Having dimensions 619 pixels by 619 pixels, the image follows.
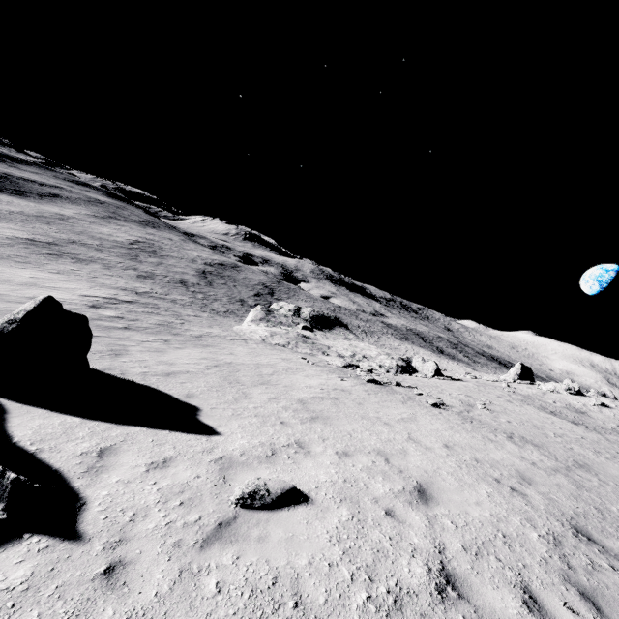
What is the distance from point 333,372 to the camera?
21094 millimetres

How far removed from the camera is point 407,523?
518cm

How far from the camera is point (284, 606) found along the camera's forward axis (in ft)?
10.8

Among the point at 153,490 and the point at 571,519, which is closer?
the point at 153,490

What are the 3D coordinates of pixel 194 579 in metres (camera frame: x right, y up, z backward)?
(-1.26, -2.97, -3.40)

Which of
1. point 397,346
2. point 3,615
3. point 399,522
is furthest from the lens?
point 397,346

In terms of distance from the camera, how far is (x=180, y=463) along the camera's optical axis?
5754 mm

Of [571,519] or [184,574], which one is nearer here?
[184,574]

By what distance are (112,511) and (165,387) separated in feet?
20.4

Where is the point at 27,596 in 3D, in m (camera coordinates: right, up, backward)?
(-2.65, -2.70, -2.91)

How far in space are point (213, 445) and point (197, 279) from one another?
65141 millimetres

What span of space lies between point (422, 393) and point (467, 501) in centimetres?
1272

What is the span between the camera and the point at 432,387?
2350 centimetres

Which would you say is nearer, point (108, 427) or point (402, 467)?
point (108, 427)

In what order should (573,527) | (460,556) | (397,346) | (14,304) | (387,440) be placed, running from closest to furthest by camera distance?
(460,556)
(573,527)
(387,440)
(14,304)
(397,346)

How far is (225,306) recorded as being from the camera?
54.3 meters

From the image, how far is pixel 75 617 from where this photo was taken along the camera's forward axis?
2.80 m

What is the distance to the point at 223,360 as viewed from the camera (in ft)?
55.2

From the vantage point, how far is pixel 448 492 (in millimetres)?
6582

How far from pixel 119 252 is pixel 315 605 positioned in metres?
73.8

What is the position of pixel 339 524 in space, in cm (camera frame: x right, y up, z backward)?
(47, -335, -482)

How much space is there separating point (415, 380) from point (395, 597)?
24634 millimetres

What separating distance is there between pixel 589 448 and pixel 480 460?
913cm
